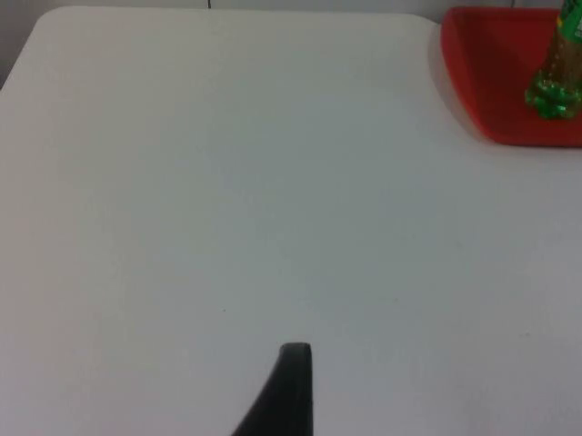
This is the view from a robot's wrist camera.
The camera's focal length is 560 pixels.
### please estimate depth for the point at column 484, row 302
Use centimeters. Round it.
Maybe 46 centimeters.

### how far the point at column 350, row 203 from the point at column 440, row 303
Use centimeters. Round it.
The distance is about 13 centimeters.

### the depth at the point at column 35, row 213? Use centimeters. Round it.
I'd estimate 51 centimeters.

### Please report the distance between the lens and the point at column 350, row 203. Use centimeters. Round it.
53 centimeters.

### Kindly provide the distance between the point at column 278, row 263 and the point at column 134, row 170. Use centimeters. Round it.
It's about 18 centimeters.

### Checking: how far is the point at column 278, row 263 from my camera right now? Use centimeters. Round it.
The point at column 278, row 263 sits about 48 centimeters away.

### What distance separates the point at column 473, row 255 from the point at column 35, row 213? Use centimeters. Round it.
roughly 40 centimeters

### What's the z-distance of the point at column 440, row 303 from the camera? Use centimeters. Round it.
About 46 centimeters from the camera.

